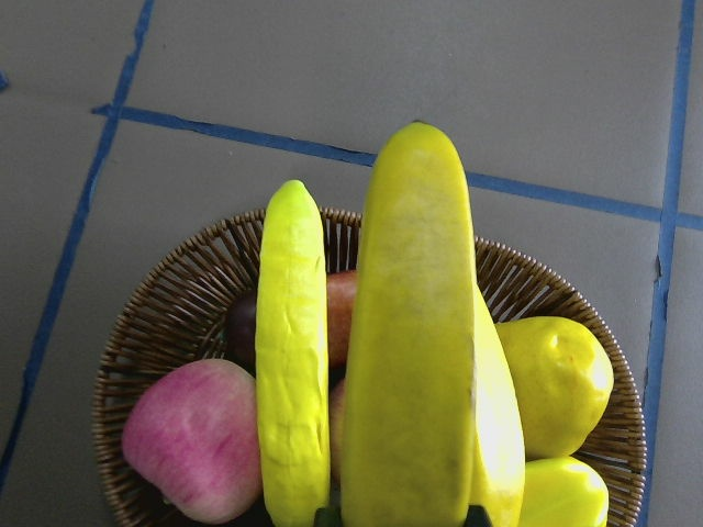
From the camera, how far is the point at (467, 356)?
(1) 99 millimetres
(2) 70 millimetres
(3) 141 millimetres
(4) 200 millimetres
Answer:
3
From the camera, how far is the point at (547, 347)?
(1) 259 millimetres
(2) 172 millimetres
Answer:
1
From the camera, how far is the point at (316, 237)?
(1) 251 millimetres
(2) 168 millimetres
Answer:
1
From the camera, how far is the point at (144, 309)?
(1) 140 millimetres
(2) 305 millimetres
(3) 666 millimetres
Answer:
2
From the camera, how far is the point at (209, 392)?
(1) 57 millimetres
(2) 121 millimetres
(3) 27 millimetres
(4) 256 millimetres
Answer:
4
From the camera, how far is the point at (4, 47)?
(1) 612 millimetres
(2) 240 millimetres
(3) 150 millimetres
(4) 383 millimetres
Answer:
4
